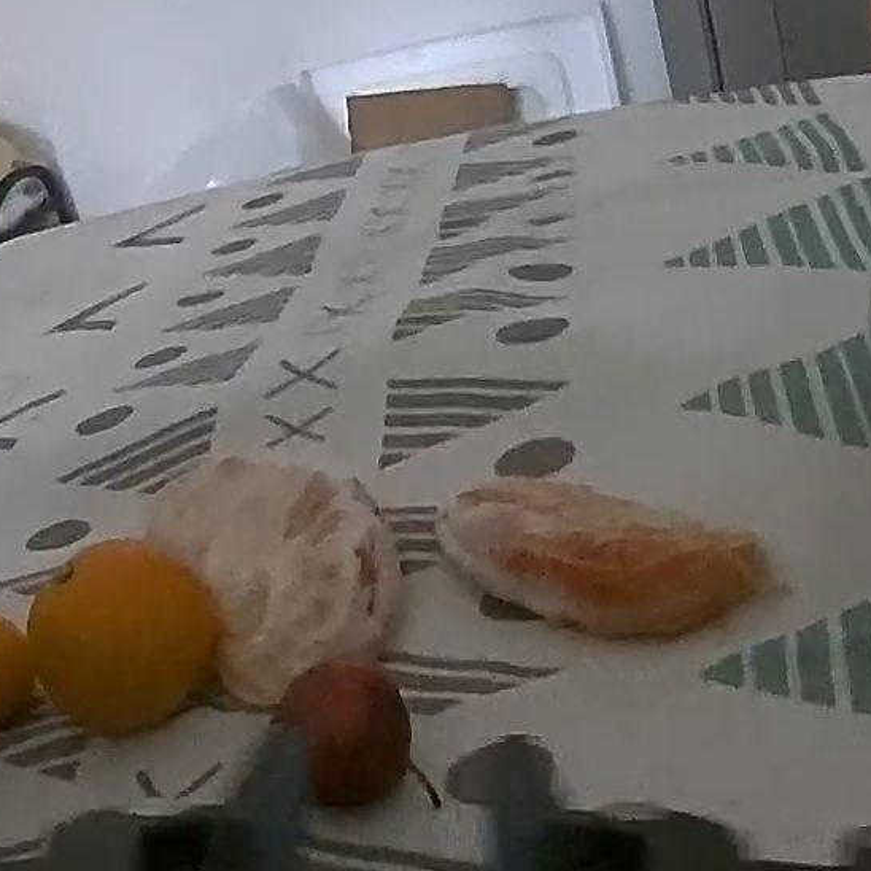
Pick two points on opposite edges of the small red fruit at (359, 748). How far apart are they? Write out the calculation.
True size ≈ 2.5 cm
Opposite edges: (319, 667), (384, 798)
Apparent size = √((384 − 319)² + (798 − 667)²) = 146 px
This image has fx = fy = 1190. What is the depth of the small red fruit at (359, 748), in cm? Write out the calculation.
Distance from the camera = focal length × true size / apparent size = 1190 × 2.5 / 146 = 20.4 cm
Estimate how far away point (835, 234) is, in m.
0.328
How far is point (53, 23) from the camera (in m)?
1.799
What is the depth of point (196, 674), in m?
0.234
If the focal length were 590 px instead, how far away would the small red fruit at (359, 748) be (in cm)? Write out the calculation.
Distance from the camera = focal length × true size / apparent size = 590 × 2.5 / 146 = 10.1 cm
